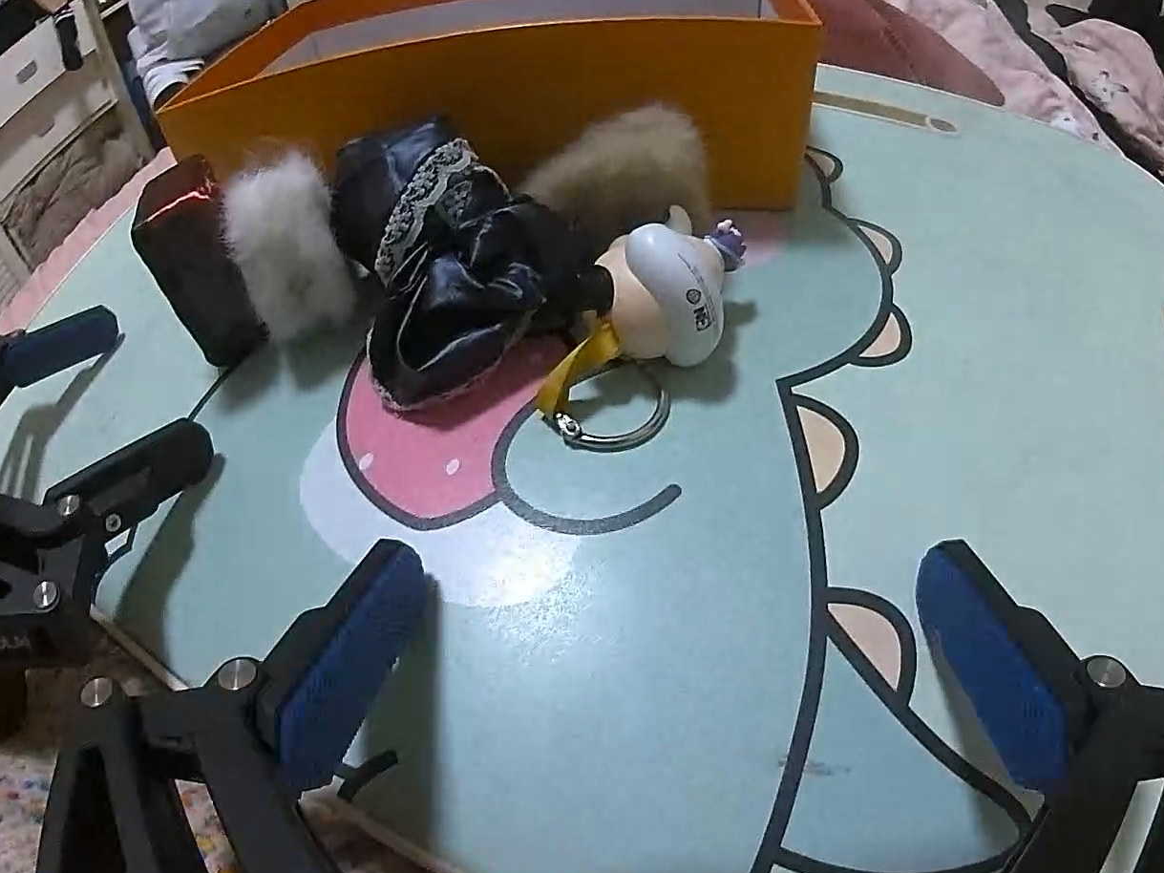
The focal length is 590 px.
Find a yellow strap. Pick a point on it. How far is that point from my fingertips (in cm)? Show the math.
Where the fingertips would meet: pixel (671, 543), depth ≈ 12.9 cm
Yellow strap: pixel (600, 349), depth ≈ 13.6 cm
Ahead = object depth − fingertip depth = 13.6 − 12.9 = 0.7 cm
Right of the fingertips ≈ -1.7 cm
Down from the fingertips ≈ -4.4 cm
Total distance = √(ahead² + right² + down²) = √(0.7² + (-1.7)² + (-4.4)²) = 4.8 cm
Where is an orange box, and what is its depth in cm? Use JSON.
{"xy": [525, 47], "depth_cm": 14.4}
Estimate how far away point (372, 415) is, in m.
0.141
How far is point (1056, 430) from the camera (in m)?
0.134
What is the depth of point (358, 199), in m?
0.135
